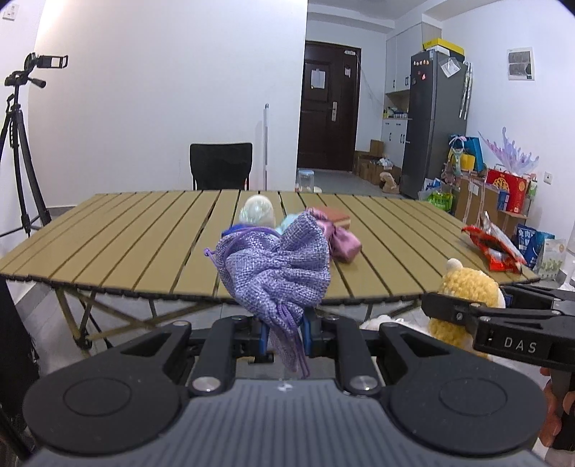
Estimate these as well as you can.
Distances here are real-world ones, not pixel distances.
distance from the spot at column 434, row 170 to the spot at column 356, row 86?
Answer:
2.16 metres
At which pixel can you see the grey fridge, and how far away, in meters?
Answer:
column 435, row 119, 2.31 metres
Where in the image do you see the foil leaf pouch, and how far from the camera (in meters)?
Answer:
foil leaf pouch not visible
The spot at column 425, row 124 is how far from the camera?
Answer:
2.43 metres
